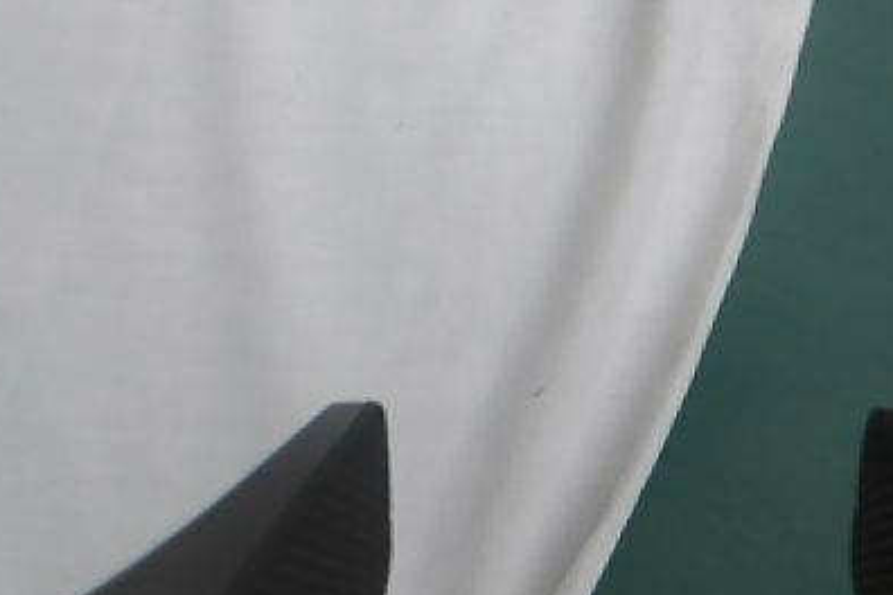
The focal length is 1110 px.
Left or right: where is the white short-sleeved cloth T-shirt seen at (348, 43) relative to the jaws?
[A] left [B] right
A
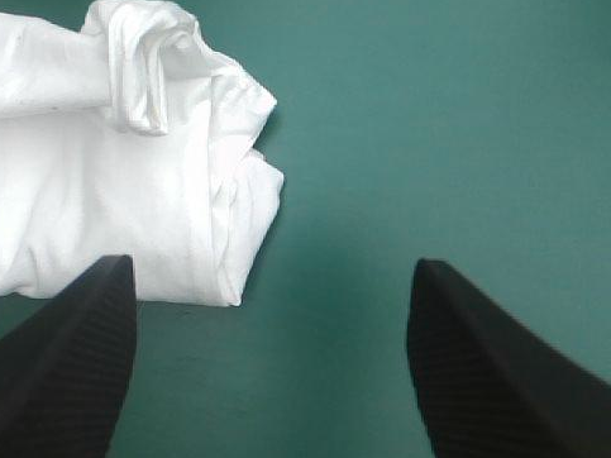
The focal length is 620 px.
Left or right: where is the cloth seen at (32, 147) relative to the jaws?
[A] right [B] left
B
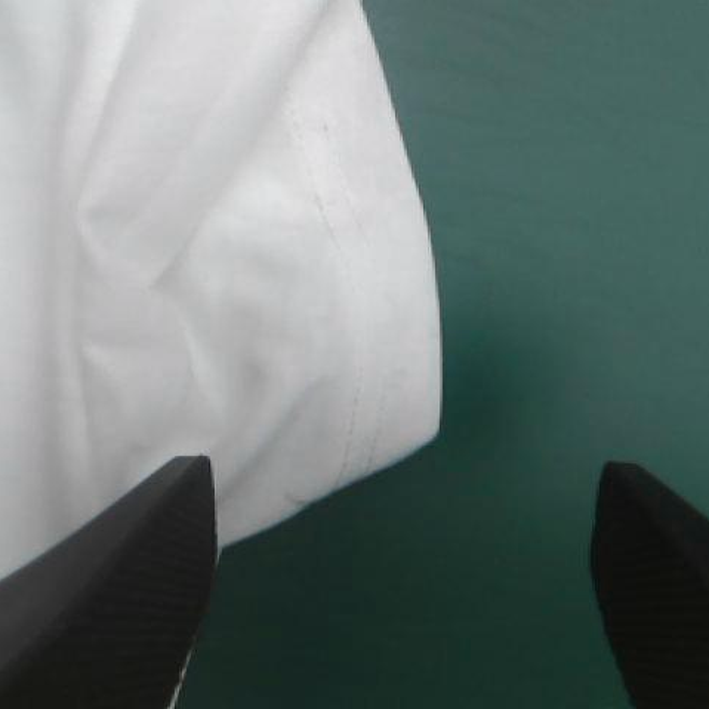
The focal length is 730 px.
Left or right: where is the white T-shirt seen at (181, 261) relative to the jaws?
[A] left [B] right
A
